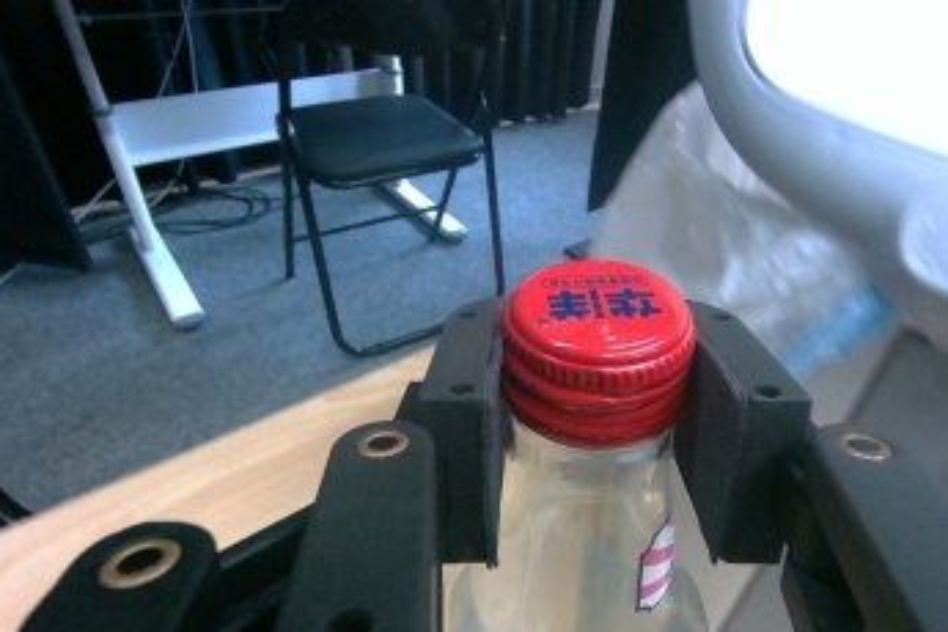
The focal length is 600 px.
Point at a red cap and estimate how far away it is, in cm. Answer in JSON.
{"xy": [594, 320], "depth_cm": 9.1}
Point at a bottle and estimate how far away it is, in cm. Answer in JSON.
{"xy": [586, 597], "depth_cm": 9.6}
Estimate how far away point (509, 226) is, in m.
1.874
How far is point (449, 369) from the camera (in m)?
0.084
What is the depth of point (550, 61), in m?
2.475
